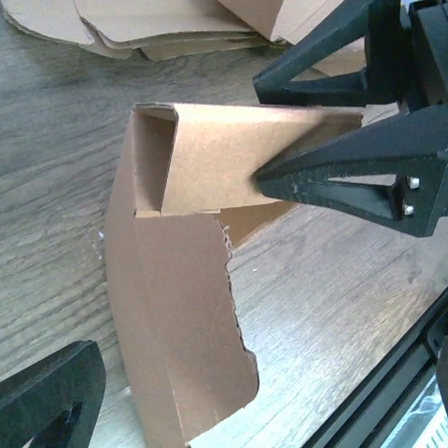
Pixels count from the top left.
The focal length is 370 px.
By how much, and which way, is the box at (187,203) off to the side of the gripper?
Left 3.5 cm
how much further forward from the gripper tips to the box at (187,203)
~7.2 cm
